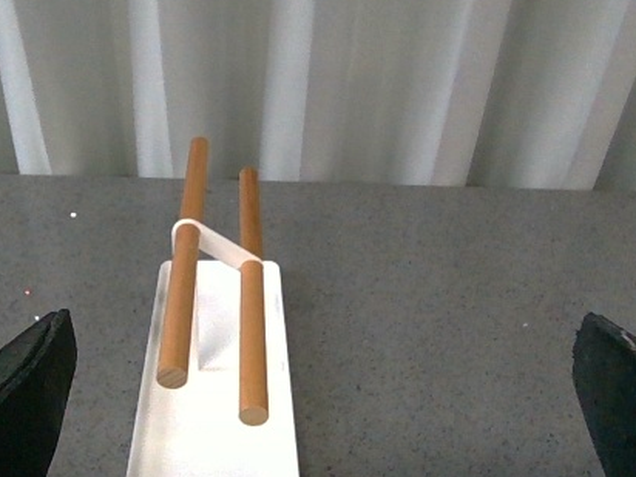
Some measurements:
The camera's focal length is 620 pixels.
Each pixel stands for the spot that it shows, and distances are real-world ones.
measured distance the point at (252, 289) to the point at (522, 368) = 25.3 cm.
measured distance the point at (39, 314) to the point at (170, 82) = 27.4 cm.
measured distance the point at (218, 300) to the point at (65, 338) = 43.8 cm.
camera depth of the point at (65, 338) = 9.5 cm.
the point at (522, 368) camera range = 50.7 cm.
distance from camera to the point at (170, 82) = 63.0 cm.
